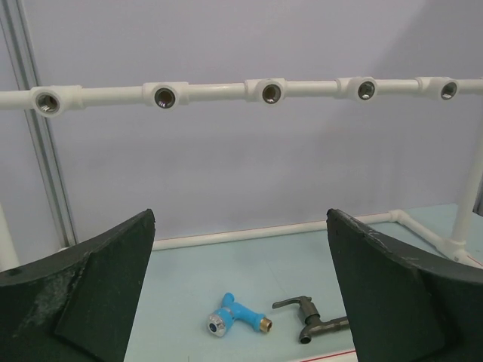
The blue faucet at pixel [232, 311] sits 19.7 in from the camera.
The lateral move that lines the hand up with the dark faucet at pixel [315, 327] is 4.6 in to the right.
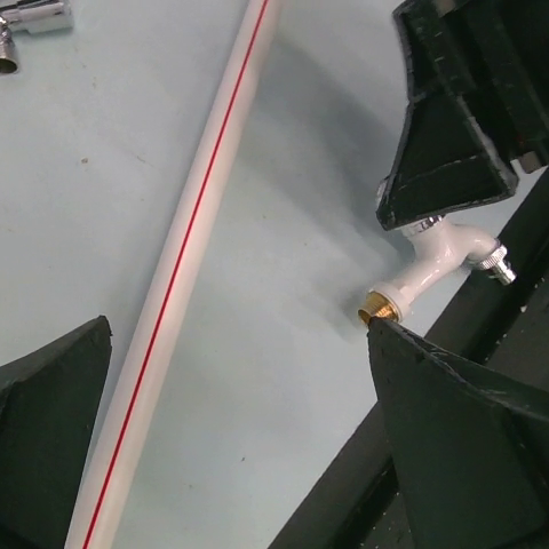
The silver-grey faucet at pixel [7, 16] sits 11.6 in from the camera.
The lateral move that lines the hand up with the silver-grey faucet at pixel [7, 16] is 6.1 in to the left.
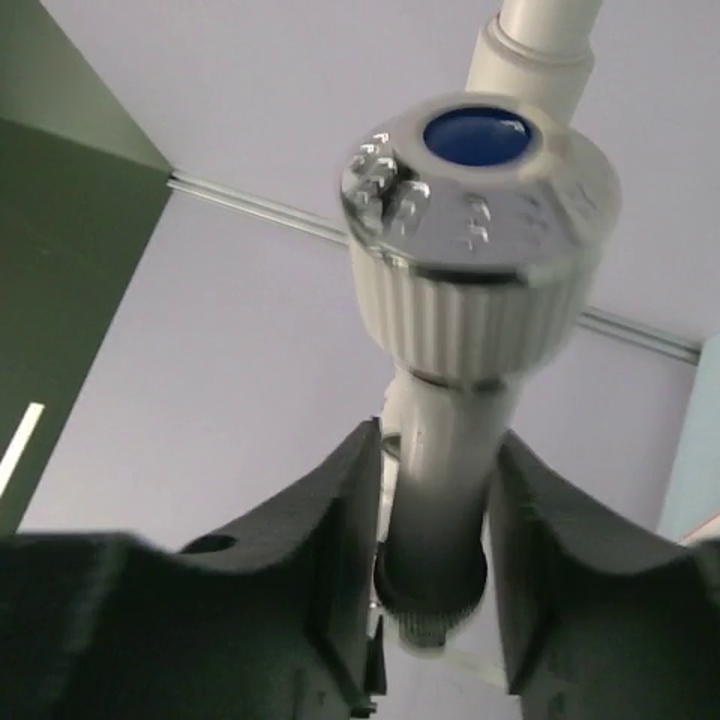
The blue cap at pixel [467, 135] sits 3.7 in from the camera.
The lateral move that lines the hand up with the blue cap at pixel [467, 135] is 0.2 in to the right.
